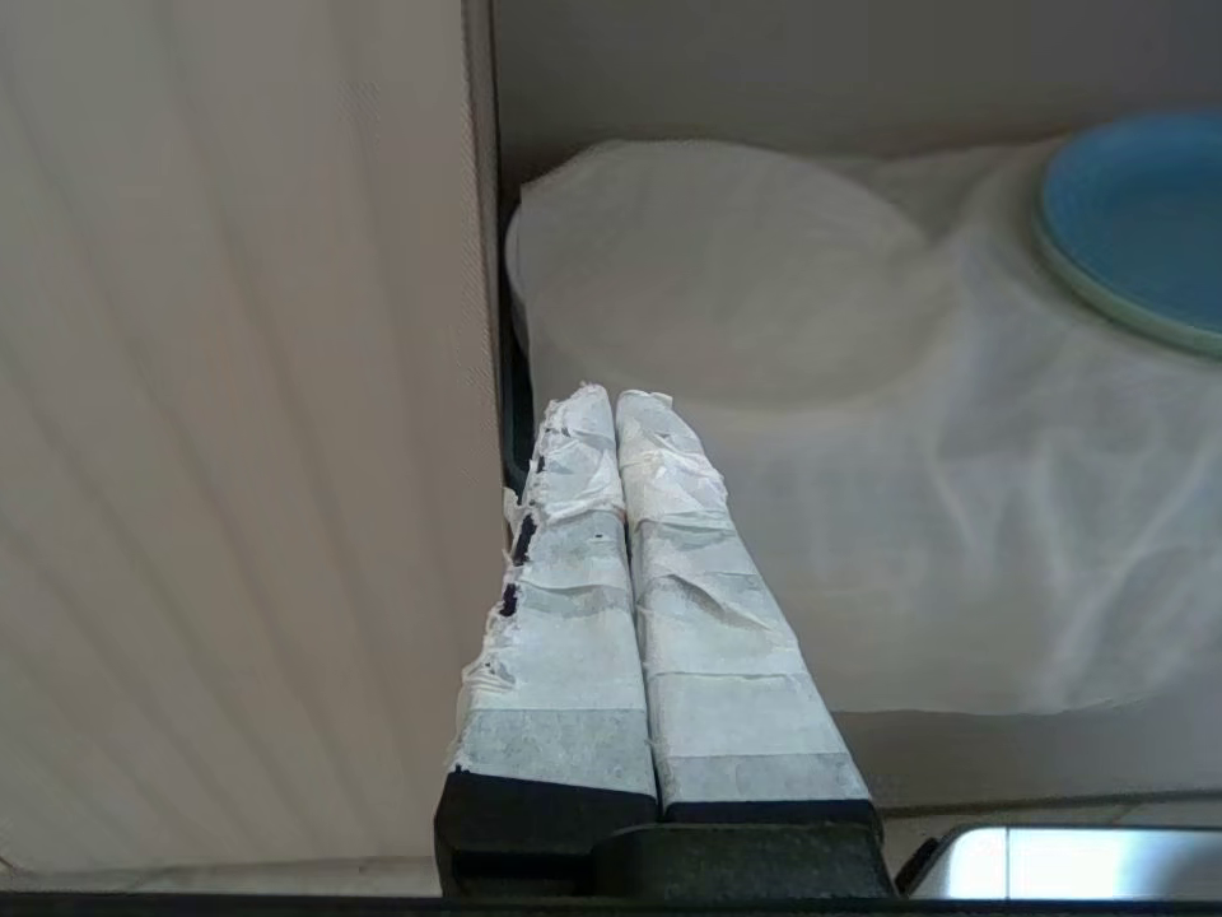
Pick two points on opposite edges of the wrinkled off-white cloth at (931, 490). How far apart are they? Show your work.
Real size ≈ 37.4 cm
Opposite edges: (931, 709), (933, 155)
Size in pixels = sqrt((933 - 931)^2 + (709 - 155)^2) = 554 px
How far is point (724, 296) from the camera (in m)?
0.457
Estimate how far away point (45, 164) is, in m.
0.232
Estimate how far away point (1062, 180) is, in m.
0.490
